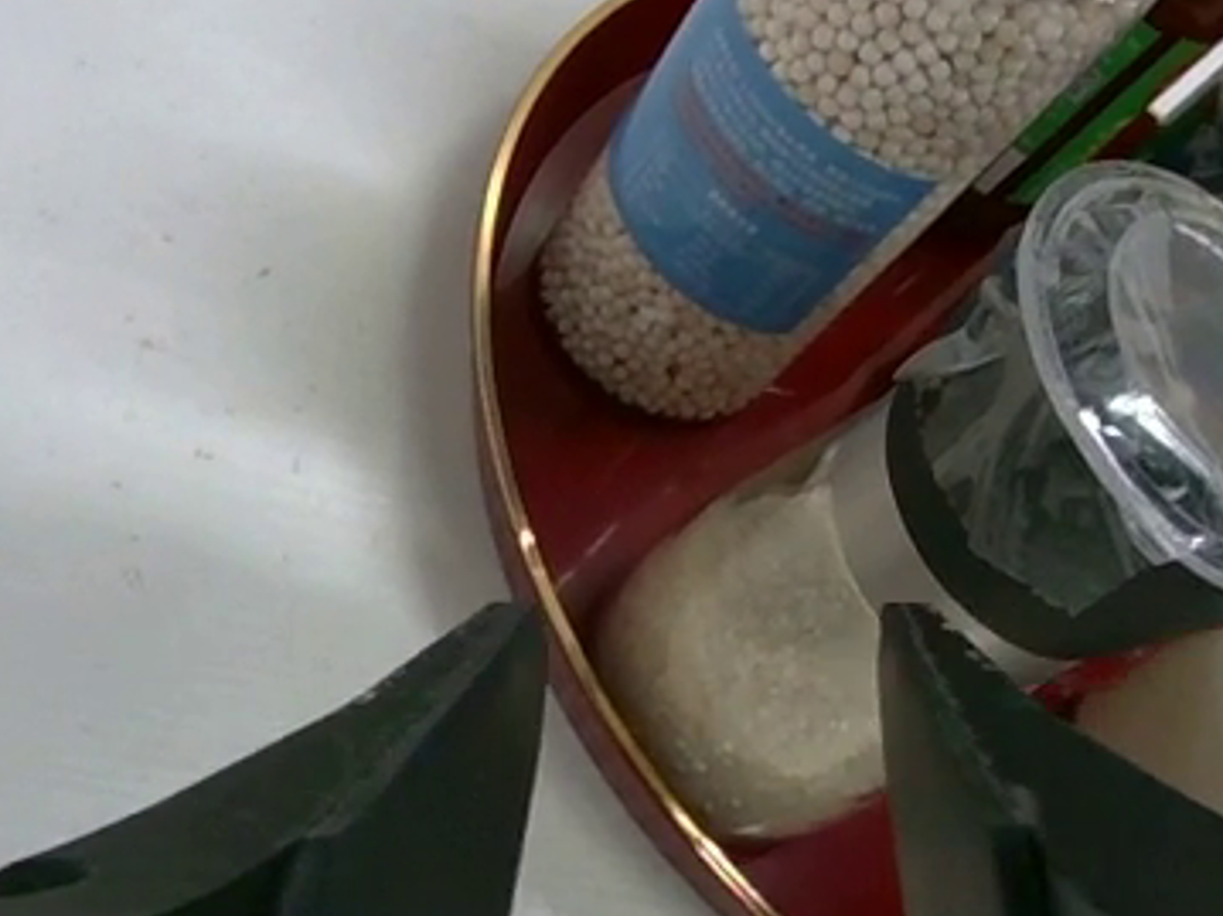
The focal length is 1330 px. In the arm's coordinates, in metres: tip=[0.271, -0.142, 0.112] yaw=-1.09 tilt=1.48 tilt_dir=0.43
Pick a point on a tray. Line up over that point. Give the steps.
Tray: pixel (594, 481)
Going straight down, the gripper lands at: (405, 866)
Error right in the picture ~ 0.026 m
Error up in the picture ~ 0.081 m
Picture right, in the arm's axes = (cos(yaw), sin(yaw)) = (cos(-1.09), sin(-1.09)) = (0.462, -0.887)
Picture up, in the arm's axes = (-sin(yaw), cos(yaw)) = (0.887, 0.462)
Move = error right * picture right + error up * picture up = 0.026 * (0.462, -0.887) + 0.081 * (0.887, 0.462) = (0.084, 0.014) m
Goal = tip + move = (0.271, -0.142) + (0.084, 0.014) = (0.355, -0.128) m
Distance to move = sqrt(0.084**2 + 0.014**2) = 0.085 m
Lined up to begin with (within 0.02 m)? 0.085 >= 0.02, so no
